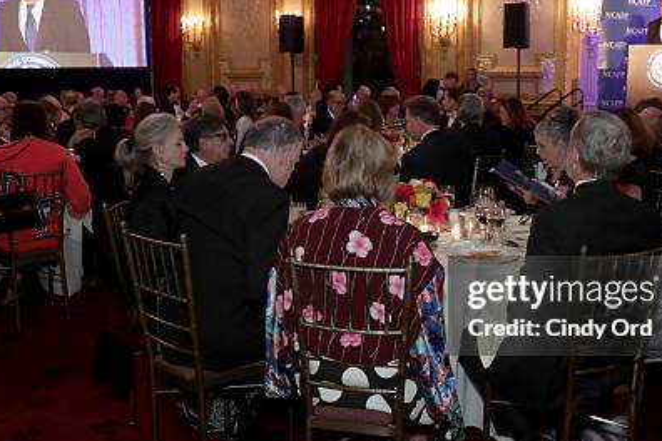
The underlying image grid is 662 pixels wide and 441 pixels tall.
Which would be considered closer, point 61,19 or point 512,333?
point 512,333

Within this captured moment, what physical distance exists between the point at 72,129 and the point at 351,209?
5.04 meters

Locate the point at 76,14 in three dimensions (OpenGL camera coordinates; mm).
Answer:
(-4206, 3413, -12637)

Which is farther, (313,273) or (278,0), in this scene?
(278,0)

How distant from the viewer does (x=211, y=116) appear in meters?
4.63

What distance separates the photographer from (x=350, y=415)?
2.69m

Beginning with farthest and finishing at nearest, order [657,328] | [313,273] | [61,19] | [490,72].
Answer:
[61,19] → [490,72] → [657,328] → [313,273]

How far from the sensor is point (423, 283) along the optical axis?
2520 mm

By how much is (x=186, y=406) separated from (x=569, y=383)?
179 centimetres

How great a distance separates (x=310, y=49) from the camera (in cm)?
1229

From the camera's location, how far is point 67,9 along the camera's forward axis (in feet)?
41.3

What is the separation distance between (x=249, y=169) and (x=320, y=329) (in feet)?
2.53

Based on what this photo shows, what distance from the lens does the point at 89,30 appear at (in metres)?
12.8

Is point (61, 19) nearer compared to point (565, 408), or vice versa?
point (565, 408)

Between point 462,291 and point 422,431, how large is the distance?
615 mm

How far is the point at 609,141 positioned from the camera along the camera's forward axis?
280 centimetres

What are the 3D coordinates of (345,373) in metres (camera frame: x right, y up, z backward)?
(0.05, -0.53, -2.65)

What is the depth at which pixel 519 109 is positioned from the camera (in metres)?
6.83

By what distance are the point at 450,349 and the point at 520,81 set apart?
25.8 ft

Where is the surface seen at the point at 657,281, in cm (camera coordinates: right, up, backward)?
(114, -21, -264)

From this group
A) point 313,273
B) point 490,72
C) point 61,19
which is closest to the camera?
point 313,273

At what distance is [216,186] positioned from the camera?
2974 millimetres

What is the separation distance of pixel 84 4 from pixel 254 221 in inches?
435
